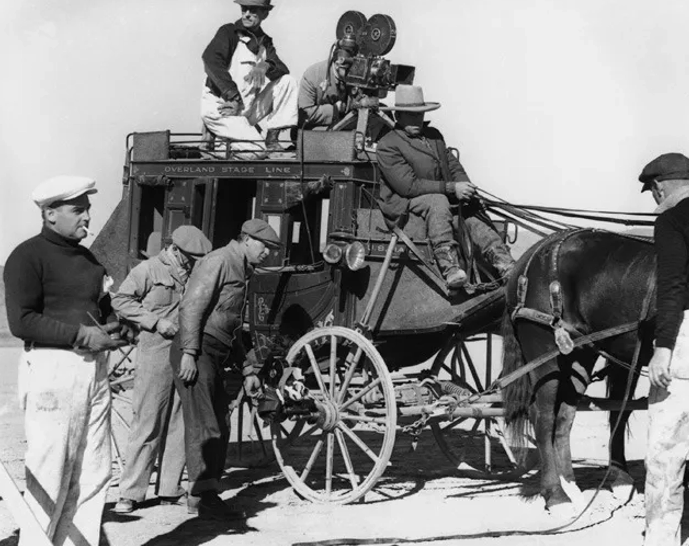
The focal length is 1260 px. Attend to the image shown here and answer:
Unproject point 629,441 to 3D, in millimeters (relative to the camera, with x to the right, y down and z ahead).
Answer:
(2631, 1561, 11670)

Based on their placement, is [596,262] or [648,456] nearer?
[648,456]

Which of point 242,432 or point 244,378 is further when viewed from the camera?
point 242,432

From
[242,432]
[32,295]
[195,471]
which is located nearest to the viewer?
[32,295]

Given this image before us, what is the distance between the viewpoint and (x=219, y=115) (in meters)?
10.8

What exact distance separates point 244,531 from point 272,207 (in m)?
2.91

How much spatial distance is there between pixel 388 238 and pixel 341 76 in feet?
6.55

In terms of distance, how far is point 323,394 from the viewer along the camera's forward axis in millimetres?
9228

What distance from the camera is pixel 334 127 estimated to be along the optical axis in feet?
34.2

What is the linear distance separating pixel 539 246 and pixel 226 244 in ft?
10.5

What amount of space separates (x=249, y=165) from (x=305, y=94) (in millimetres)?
1442

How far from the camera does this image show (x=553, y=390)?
28.6 ft

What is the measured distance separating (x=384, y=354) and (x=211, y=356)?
205 centimetres

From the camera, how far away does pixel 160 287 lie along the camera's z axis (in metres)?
8.95

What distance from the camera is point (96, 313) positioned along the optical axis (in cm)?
605

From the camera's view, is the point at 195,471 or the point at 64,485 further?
the point at 195,471

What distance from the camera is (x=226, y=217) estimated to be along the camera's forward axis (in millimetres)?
10804

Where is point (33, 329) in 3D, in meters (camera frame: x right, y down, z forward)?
(-1.43, 0.26, 5.81)

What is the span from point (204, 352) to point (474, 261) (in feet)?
8.20

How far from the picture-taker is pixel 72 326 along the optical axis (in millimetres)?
5867

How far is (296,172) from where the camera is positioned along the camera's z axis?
9776 millimetres

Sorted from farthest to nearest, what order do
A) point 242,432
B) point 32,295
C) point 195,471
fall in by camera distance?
1. point 242,432
2. point 195,471
3. point 32,295

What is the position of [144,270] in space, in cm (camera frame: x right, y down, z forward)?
(-141, -2, 895)
